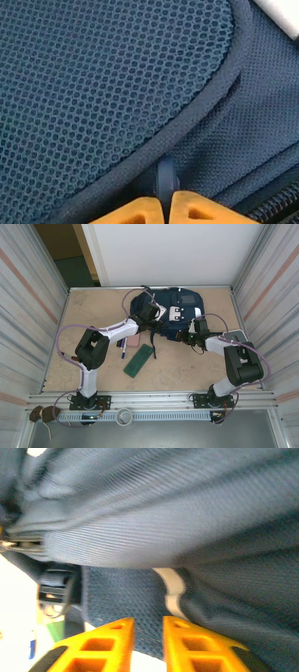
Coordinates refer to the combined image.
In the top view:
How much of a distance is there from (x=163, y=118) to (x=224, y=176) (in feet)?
0.07

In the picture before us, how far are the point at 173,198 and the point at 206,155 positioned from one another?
26 millimetres

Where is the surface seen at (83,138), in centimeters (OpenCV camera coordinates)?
(-1.7, 0.7, 10.8)

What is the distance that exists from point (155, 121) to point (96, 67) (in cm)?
2.3

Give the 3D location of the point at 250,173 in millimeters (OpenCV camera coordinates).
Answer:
(27, 16, 110)

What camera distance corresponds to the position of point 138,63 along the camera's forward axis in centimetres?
11.0

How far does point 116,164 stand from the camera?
10.5 cm

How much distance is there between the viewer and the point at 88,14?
0.12m

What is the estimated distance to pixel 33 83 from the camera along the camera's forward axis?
114 millimetres

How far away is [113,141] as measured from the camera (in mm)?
106

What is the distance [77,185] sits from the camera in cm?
10.5

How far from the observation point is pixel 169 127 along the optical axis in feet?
0.34

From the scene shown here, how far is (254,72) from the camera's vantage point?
0.12 m

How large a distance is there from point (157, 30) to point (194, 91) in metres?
0.02

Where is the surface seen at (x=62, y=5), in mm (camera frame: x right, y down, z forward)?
(-25, -31, 118)

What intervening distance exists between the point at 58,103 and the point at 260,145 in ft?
0.18

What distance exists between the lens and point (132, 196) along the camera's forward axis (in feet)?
0.35
